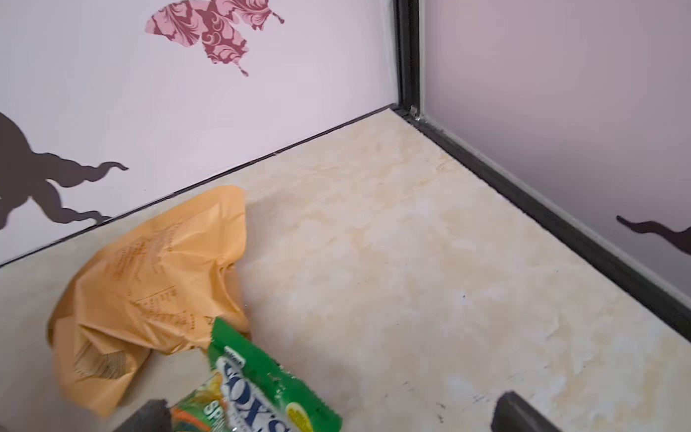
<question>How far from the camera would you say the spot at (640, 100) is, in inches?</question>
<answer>11.7 in</answer>
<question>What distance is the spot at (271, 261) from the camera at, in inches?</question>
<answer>14.9 in</answer>
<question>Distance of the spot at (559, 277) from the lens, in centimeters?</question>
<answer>30.6 cm</answer>
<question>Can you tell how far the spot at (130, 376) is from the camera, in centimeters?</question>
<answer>27.3 cm</answer>
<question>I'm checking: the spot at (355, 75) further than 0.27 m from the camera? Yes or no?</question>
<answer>yes</answer>
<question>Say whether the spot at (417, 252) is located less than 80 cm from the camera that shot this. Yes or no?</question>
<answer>yes</answer>
